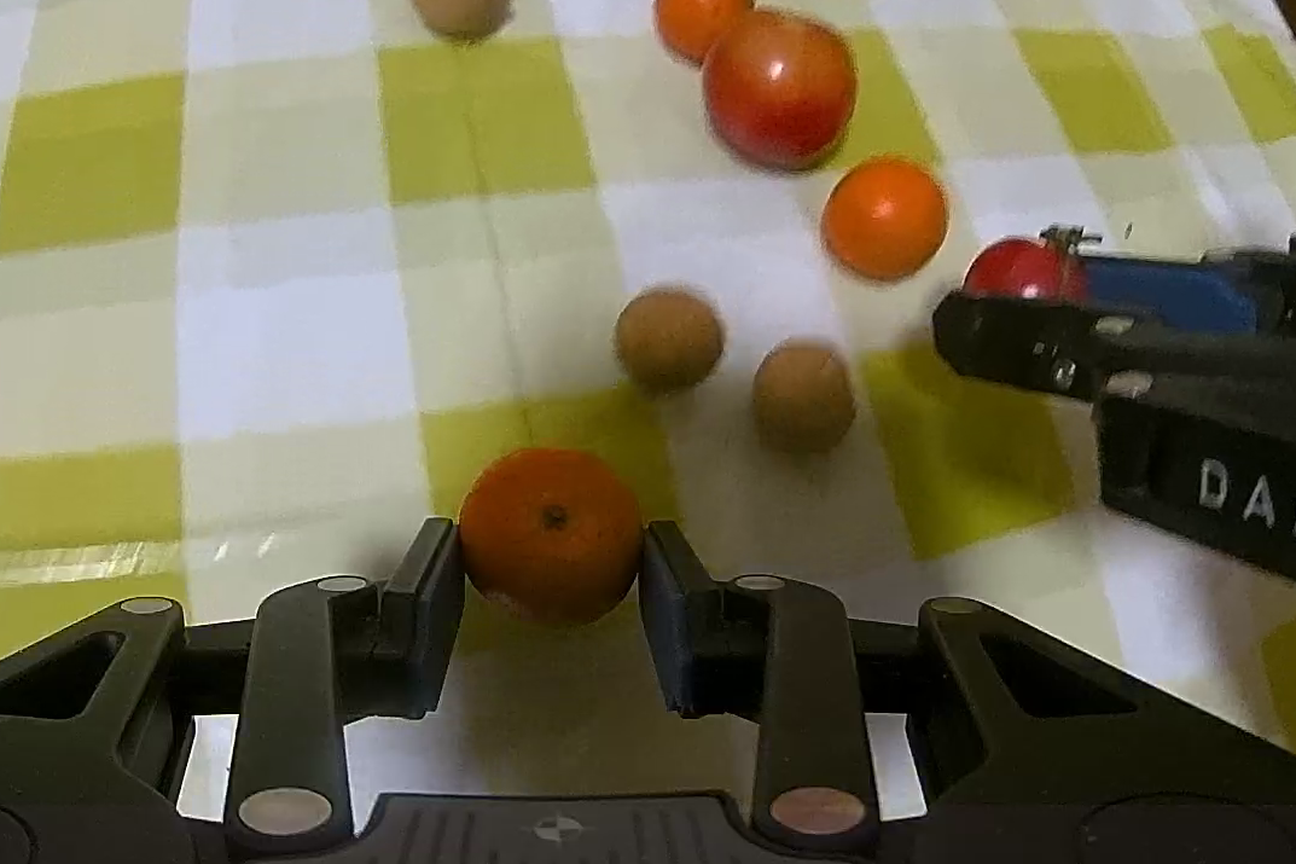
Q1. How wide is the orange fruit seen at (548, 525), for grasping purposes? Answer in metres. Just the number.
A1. 0.030

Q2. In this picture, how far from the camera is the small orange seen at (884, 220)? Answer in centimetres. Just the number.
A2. 21.9

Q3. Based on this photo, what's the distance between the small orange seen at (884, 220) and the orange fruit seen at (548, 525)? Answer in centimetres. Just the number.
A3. 12.9

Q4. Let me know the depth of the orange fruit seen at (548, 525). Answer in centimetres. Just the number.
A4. 14.2

